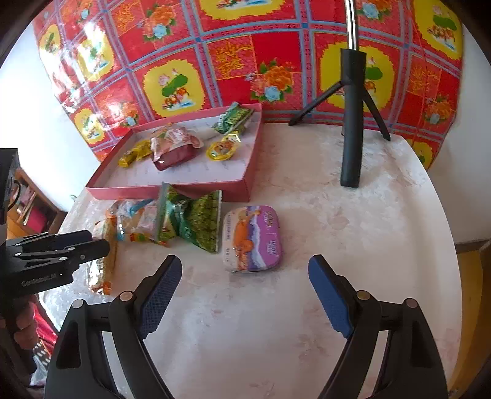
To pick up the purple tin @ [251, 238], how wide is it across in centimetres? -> 4.7
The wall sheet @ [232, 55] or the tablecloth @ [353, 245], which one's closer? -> tablecloth
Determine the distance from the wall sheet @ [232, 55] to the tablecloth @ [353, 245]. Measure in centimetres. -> 27.7
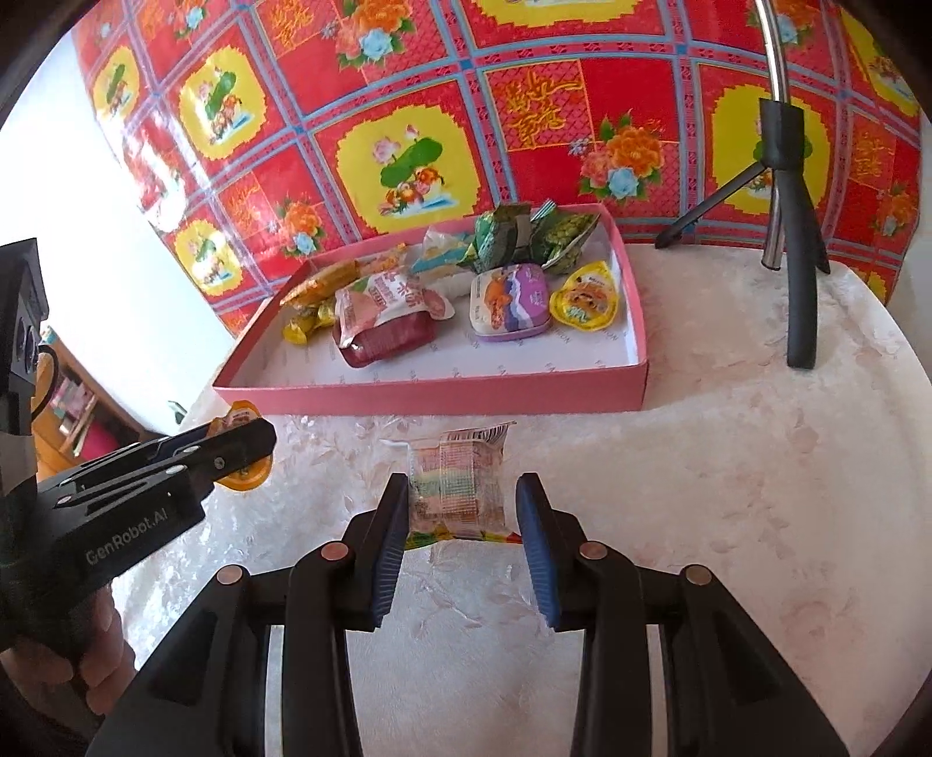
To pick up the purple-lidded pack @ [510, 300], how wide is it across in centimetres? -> 4.7
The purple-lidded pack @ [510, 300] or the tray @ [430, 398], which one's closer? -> tray
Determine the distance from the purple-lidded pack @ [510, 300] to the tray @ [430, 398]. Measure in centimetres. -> 7.7
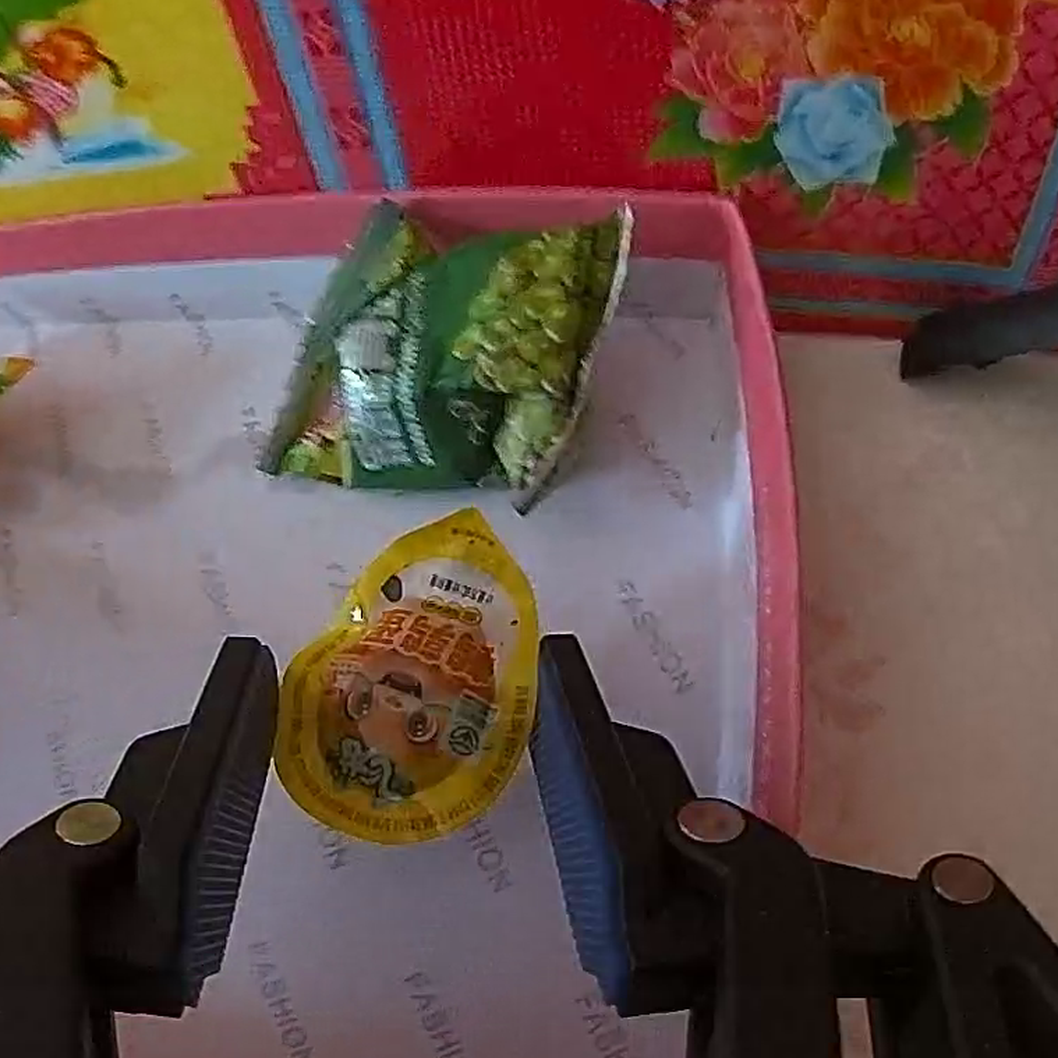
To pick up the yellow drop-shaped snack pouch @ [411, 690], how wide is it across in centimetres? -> 4.6
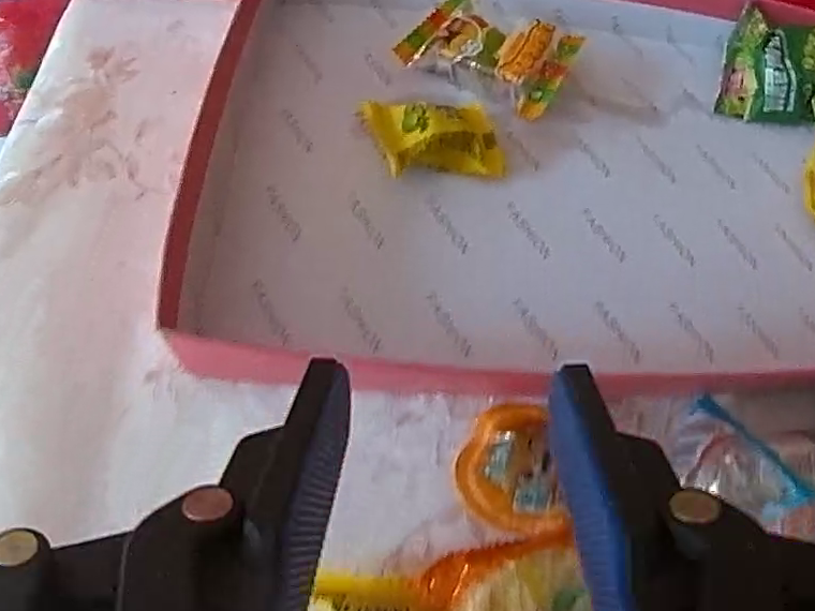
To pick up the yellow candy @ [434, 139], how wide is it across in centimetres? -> 2.2
